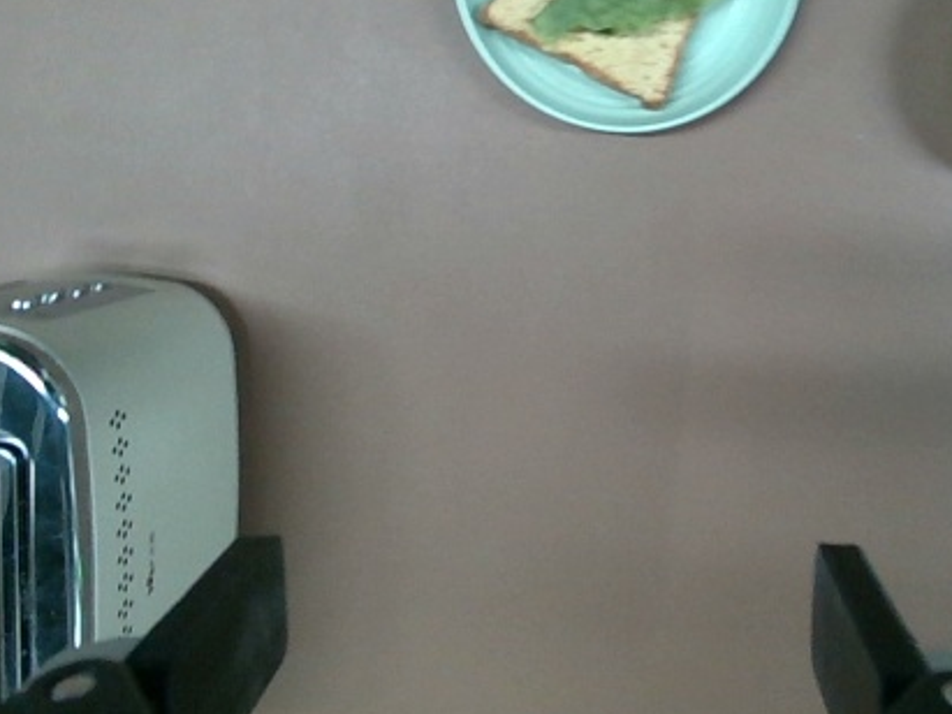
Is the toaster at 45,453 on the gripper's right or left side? Left
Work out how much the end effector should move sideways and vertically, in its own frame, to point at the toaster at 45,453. 235 millimeters to the left / 44 millimeters down
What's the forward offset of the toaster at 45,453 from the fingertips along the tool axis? Around 220 millimeters
